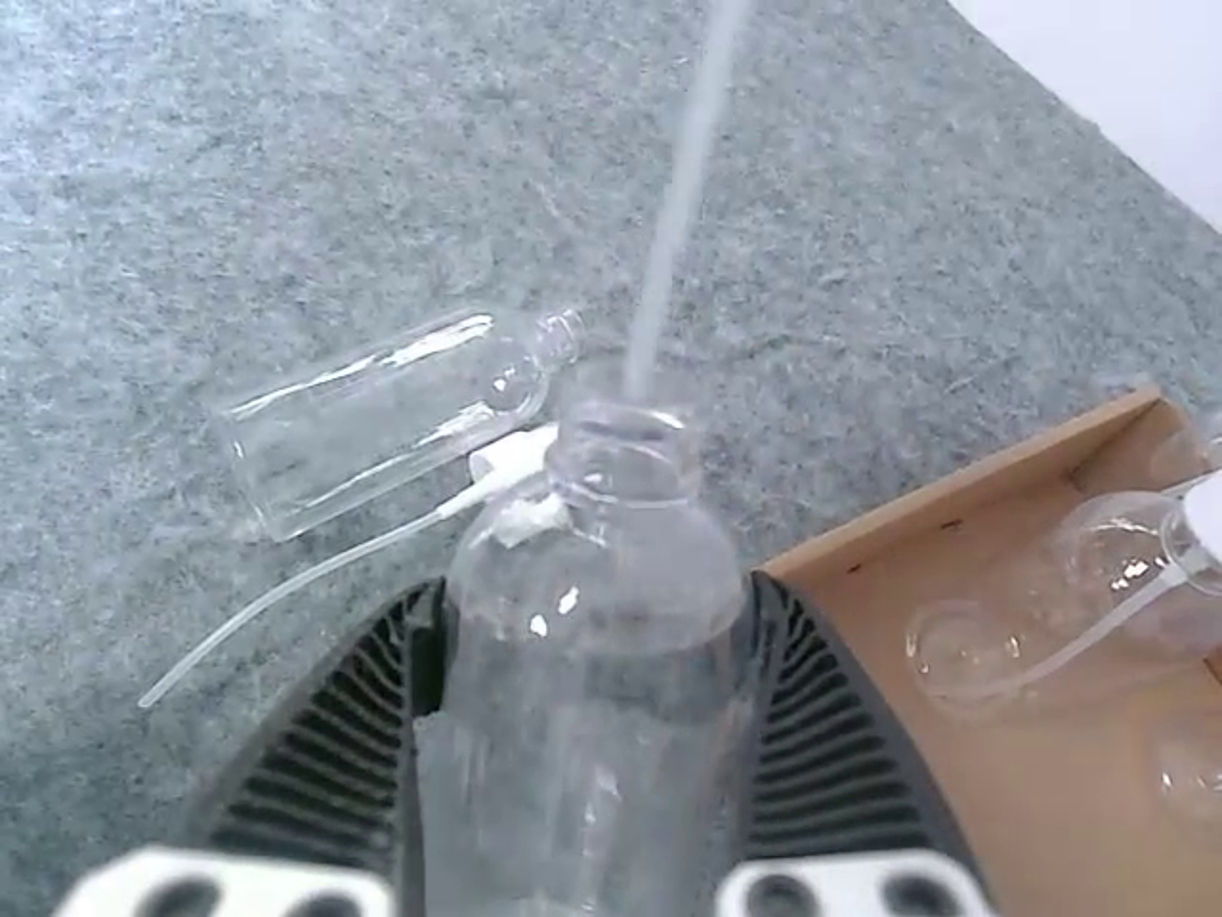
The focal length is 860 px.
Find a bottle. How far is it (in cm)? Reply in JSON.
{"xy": [319, 440], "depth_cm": 27.4}
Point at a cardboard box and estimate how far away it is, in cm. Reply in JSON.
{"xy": [1072, 831], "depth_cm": 25.3}
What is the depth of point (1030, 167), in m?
0.385
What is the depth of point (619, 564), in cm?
13.4
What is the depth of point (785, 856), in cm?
8.5
